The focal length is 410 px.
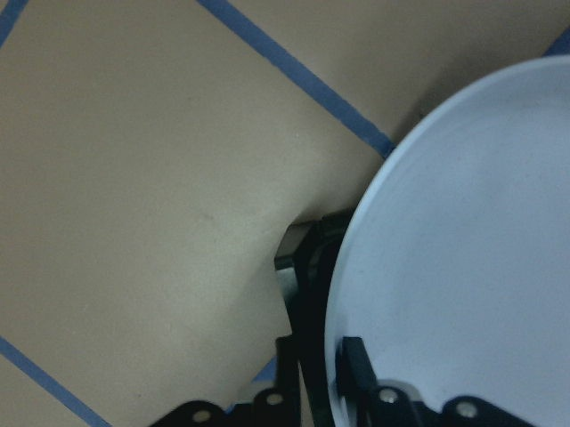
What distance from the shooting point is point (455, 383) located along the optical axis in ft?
0.67

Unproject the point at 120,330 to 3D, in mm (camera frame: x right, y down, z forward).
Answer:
(-97, 67, 241)

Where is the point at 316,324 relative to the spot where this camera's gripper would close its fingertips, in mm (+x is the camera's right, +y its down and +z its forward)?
(-1, -14, 3)

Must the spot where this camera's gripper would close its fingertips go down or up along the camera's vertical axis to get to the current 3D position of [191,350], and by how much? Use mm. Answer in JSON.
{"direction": "down", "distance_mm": 21}

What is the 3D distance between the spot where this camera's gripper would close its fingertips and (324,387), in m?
0.01

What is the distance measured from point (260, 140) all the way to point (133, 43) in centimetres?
8.3

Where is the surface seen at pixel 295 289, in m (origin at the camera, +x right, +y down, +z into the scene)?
(0.003, 0.029, 0.160)

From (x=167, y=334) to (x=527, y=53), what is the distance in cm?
23.9

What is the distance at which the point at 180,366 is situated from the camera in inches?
9.50

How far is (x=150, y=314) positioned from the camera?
23.8cm

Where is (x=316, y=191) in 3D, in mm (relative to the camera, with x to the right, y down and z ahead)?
(15, -12, 218)

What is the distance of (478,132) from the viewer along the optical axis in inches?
7.16

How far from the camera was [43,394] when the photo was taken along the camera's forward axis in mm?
253

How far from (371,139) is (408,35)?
53 millimetres

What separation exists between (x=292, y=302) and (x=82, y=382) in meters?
0.17

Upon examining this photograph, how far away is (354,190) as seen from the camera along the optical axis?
0.22 metres

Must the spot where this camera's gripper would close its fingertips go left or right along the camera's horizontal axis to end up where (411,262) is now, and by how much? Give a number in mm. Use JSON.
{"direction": "right", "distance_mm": 48}

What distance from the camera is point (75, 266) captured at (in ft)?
0.78

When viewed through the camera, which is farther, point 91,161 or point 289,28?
point 91,161

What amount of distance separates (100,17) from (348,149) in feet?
0.48

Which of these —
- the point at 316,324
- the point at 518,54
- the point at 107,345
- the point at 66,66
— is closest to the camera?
the point at 316,324

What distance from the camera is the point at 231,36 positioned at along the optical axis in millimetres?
210

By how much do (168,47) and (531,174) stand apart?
0.19 meters

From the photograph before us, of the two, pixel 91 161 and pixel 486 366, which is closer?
pixel 486 366

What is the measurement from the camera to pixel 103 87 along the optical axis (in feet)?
0.72

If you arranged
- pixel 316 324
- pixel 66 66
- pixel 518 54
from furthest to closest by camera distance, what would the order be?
pixel 66 66
pixel 518 54
pixel 316 324
